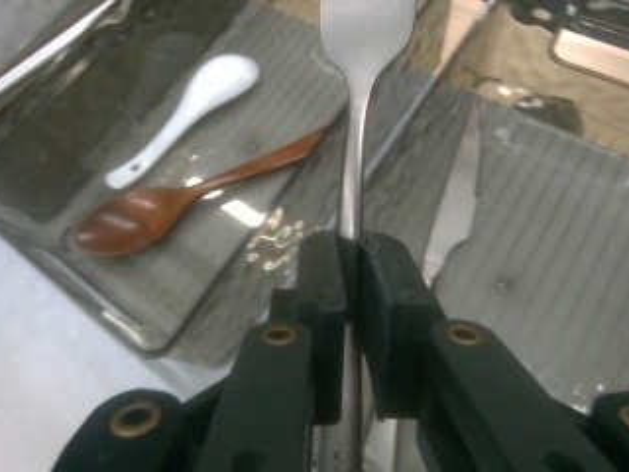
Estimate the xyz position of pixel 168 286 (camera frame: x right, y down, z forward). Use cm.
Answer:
(-9.0, 3.1, 26.3)

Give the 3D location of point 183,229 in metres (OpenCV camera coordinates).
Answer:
(-0.085, -0.004, 0.276)

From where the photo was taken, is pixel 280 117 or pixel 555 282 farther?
pixel 280 117

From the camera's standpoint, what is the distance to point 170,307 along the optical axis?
0.26 meters

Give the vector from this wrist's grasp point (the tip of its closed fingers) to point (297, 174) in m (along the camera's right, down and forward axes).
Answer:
(-0.015, -0.034, 0.080)

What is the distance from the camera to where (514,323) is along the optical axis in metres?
0.23

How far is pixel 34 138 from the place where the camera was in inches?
9.60

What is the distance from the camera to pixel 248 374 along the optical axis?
0.06 metres

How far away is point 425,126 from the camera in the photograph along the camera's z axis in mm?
278

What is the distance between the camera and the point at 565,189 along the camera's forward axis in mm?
252

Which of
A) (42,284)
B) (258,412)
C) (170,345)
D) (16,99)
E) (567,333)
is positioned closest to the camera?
(258,412)

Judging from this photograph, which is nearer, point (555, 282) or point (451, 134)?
point (555, 282)

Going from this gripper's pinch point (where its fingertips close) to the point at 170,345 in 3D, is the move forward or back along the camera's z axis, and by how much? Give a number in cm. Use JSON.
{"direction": "forward", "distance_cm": 5.9}

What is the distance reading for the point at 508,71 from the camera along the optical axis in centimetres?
27.8

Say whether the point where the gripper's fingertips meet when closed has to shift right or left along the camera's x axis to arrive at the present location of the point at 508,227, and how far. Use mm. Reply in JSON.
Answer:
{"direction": "right", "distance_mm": 104}

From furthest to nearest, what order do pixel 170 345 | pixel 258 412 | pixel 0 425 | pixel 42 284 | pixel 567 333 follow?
pixel 42 284 > pixel 0 425 > pixel 567 333 > pixel 170 345 > pixel 258 412

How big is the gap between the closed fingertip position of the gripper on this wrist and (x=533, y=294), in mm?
166

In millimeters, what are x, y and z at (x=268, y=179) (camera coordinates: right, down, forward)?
(-30, -37, 280)

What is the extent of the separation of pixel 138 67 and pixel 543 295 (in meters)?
0.29

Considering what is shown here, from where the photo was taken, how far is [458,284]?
240 millimetres

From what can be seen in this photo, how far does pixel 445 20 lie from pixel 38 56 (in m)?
0.32

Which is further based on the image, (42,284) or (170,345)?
(42,284)

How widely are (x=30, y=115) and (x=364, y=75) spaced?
0.737 feet

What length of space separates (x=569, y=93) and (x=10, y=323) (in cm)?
38.2

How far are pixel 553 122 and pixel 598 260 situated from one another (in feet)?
0.30

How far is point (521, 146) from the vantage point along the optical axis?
0.27 m

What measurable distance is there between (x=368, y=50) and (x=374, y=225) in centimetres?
17.0
